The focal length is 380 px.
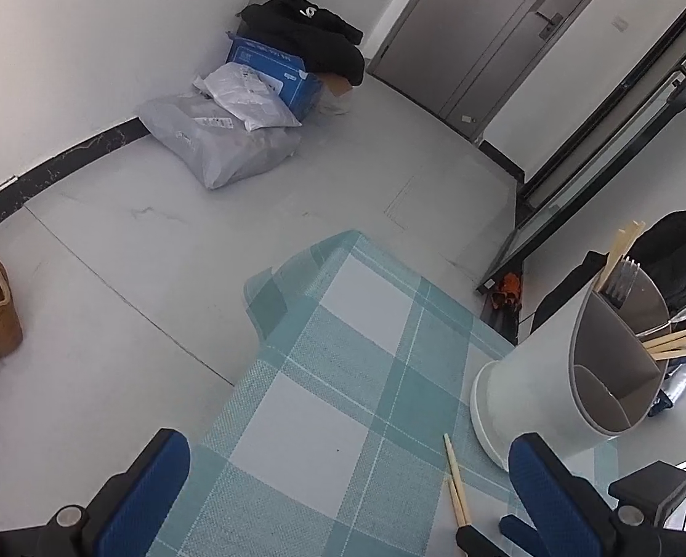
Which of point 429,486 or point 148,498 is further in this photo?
point 429,486

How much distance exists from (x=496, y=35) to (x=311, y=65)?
1.557 meters

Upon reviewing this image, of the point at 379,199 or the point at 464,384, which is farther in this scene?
the point at 379,199

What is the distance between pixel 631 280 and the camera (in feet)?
0.804

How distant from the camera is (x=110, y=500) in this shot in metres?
0.063

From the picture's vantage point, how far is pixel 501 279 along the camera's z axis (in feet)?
3.788

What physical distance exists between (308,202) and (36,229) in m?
0.747

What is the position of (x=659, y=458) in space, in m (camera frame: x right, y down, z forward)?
(0.470, 0.243, 0.365)

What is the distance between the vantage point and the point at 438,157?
6.031 ft

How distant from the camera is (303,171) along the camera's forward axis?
1.194 m

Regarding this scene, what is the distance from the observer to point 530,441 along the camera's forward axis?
0.297 feet

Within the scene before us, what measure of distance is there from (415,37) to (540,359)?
2473 mm

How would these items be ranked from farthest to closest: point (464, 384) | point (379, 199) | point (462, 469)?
point (379, 199) > point (464, 384) > point (462, 469)

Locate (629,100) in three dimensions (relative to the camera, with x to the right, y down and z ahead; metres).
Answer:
(1.428, -0.975, 1.368)

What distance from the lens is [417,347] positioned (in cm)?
32.3

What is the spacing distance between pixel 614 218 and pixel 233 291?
1.060 metres

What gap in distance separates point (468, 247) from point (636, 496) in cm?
133.9

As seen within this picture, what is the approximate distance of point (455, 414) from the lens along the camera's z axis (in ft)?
0.968

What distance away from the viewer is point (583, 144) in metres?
1.700

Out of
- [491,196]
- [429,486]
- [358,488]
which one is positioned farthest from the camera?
[491,196]

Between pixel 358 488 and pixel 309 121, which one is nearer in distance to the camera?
pixel 358 488

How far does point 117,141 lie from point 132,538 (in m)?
1.096

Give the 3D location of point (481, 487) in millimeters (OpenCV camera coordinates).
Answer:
(113, 166, 259)
